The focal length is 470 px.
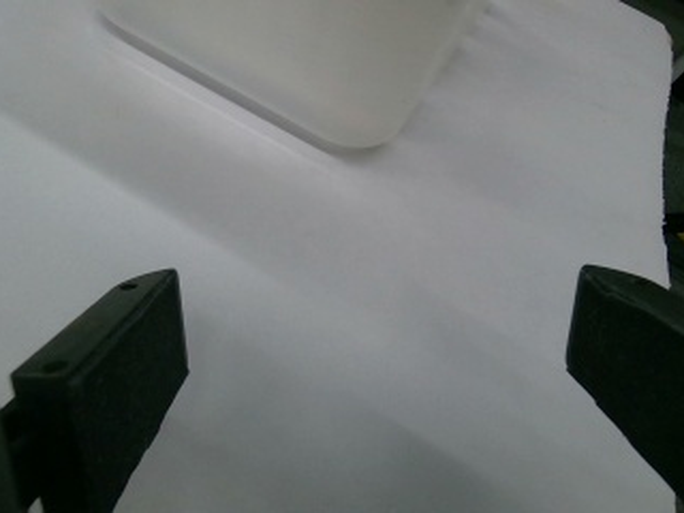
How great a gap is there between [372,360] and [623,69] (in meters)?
0.284

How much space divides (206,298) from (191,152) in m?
0.058

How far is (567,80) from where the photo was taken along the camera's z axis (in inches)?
10.73

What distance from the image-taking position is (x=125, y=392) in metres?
0.070

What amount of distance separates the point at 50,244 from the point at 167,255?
3.1 cm

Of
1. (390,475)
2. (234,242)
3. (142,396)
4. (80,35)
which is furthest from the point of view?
(80,35)

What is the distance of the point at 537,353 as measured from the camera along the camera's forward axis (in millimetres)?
155

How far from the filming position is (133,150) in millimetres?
155

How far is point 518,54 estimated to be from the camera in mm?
275

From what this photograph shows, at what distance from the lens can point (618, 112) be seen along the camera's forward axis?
268 mm

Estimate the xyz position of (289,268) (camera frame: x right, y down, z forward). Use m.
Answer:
(-0.017, 0.004, 0.146)

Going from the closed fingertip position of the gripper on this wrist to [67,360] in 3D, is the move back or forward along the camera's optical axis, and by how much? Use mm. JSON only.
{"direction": "back", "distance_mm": 52}

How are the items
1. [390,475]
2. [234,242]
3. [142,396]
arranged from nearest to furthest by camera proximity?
[142,396]
[390,475]
[234,242]

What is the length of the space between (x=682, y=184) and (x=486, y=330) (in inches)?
74.10

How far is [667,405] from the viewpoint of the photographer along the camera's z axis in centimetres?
7.1

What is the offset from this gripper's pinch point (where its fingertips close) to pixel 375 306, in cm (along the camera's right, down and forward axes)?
(0.3, 0.9, 3.5)

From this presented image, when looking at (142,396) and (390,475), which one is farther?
(390,475)

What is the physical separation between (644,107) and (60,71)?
0.306 meters

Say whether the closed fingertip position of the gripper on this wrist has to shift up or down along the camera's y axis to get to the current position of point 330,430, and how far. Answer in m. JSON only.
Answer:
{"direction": "down", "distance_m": 0.039}

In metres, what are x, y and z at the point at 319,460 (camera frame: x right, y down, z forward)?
(-0.006, 0.051, 0.117)

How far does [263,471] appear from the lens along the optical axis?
112 millimetres

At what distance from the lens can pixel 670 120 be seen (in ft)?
6.157

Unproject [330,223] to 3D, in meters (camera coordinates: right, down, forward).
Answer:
(-0.004, -0.011, 0.162)

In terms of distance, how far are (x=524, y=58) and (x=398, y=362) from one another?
8.70 inches

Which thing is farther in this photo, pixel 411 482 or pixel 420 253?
pixel 420 253

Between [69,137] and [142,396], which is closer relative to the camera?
[142,396]

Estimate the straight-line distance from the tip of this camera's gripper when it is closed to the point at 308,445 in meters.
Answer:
0.045
